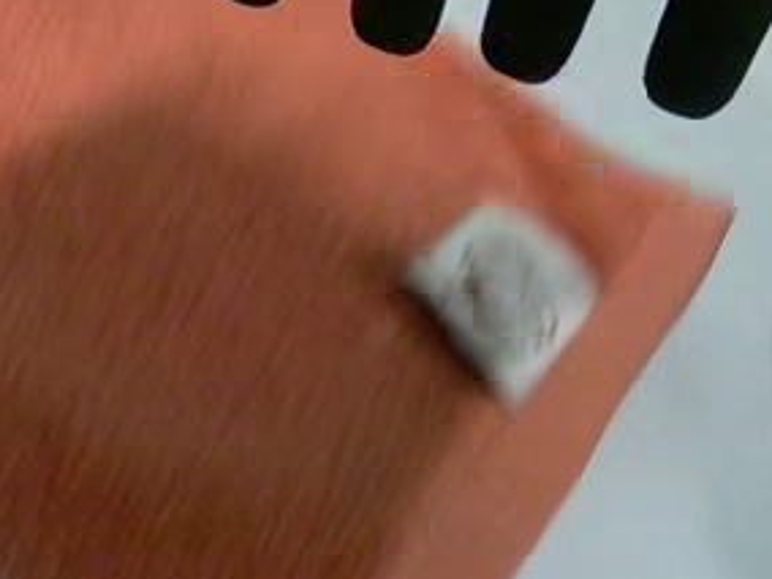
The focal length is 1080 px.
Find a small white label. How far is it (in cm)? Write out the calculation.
Pixel: (501, 292)
Edge pixels: (454, 226), (558, 352)
Apparent size = √((558 - 454)² + (352 - 226)²) = 163 px
Real size ≈ 3.8 cm
Depth = focal length · real size / apparent size = 1080 · 3.8 / 163 = 25.2 cm
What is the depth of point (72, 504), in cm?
16.5
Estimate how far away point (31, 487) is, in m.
0.16
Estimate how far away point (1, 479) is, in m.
0.16
